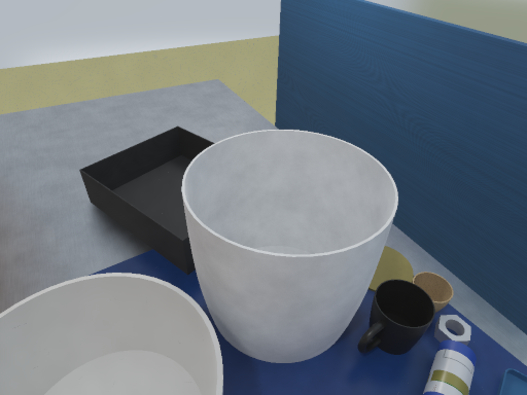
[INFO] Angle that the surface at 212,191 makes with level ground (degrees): 88
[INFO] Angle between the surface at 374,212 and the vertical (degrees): 1
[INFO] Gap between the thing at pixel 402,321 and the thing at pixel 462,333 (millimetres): 25
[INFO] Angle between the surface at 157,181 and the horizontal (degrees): 0
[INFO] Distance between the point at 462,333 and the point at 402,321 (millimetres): 75
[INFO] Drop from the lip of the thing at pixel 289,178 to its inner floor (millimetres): 209
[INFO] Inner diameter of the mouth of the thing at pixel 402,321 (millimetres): 69
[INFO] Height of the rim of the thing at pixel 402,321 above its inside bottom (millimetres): 65
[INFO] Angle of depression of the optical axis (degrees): 38
